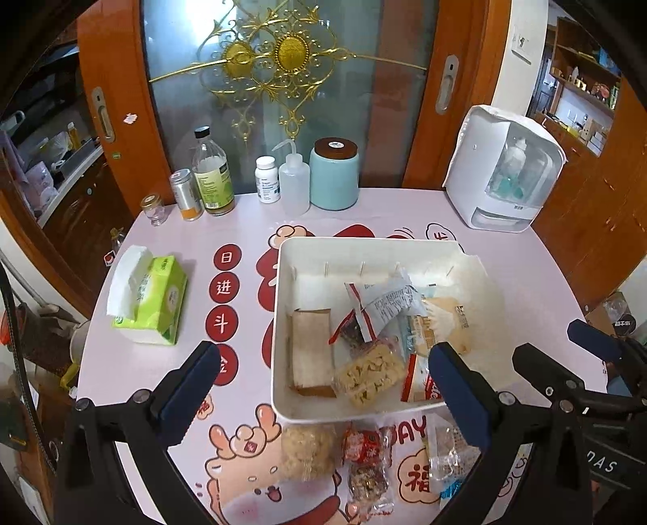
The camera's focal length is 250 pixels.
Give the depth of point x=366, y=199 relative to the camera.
That's 570 mm.
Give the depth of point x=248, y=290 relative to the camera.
That's 403 mm.
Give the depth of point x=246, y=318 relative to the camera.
That's 373 mm.
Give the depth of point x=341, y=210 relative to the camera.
That's 537 mm.
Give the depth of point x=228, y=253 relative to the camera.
That's 451 mm.
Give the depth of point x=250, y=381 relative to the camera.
That's 313 mm.
